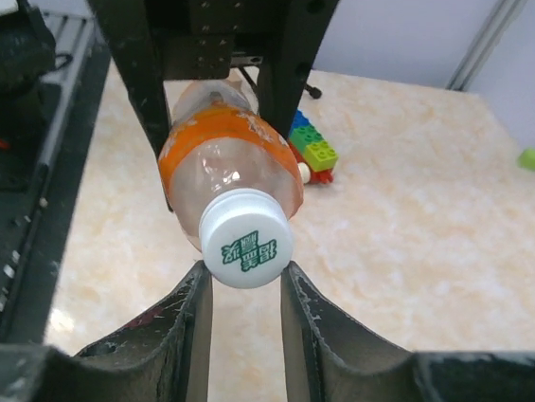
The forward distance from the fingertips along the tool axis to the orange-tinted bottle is 2.5 cm.
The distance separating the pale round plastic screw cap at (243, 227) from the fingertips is 2.7 cm.
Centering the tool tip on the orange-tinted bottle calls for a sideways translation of 0.6 cm to the left.
